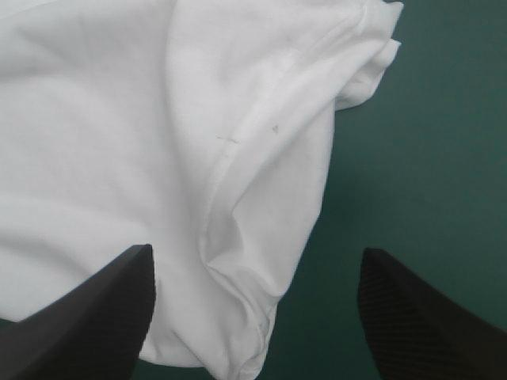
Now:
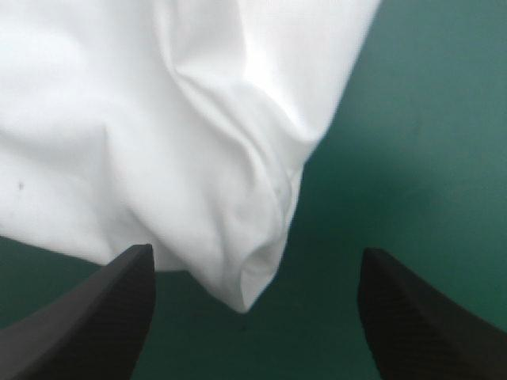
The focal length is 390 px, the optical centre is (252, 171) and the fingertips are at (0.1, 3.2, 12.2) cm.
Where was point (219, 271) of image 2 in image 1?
[226, 371]
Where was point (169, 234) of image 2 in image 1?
[195, 345]
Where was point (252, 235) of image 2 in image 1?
[245, 351]
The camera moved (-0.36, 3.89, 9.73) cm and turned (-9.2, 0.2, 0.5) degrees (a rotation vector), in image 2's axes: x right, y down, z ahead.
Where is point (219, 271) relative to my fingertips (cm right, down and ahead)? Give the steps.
Same point in image 1: (226, 371)
Lens distortion: small, but there's too little parallax to triangulate reliably
Depth ≈ 12.0 cm
Right of the camera = (x - centre x) * depth / focal length = (219 - 252) * 12.0 / 390 = -1.0 cm
Down from the camera = (y - centre y) * depth / focal length = (271 - 171) * 12.0 / 390 = 3.1 cm
From the fingertips = (right, down, depth) - fingertips = (-1.0, 3.1, 12.0) - (0.1, 3.2, 12.2) = (-1.1, -0.1, -0.2) cm
If I closed now, would that point be between the fingertips? yes
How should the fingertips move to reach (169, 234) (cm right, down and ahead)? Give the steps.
Same point in image 1: (195, 345)
Lens distortion: small
With the camera's turn undone = (195, 345) rotated by (9.2, -0.2, -0.5) degrees = (198, 275)
Shift in y = 275 - 234 = 41 px
Pixels from centre = 275 - 171 = 104 px
Depth = (focal length * move down - pixels from centre * move ahead) / shift = (390 * 3.89 - 104 * 9.73) / 41 = (1517.1 - 1011.92) / 41 = 505.18 / 41 = 12.3 cm
Right of the camera = (x - centre x) * depth / focal length = (169 - 252) * 12.3 / 390 = -2.6 cm
Down from the camera = (y - centre y) * depth / focal length = (234 - 171) * 12.3 / 390 = 2.0 cm
From the fingertips = (right, down, depth) - fingertips = (-2.6, 2.0, 12.3) - (0.1, 3.2, 12.2) = (-2.7, -1.2, 0.1) cm
If I closed now, would that point be between the fingertips? maybe
